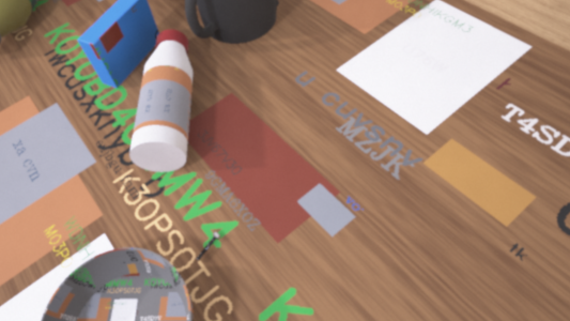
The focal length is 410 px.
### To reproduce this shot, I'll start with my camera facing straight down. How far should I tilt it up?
32°

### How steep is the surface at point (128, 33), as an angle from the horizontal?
90°

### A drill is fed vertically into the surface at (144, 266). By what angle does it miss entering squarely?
66°

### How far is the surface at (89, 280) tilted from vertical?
19°

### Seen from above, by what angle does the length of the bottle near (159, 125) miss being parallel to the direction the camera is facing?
0°

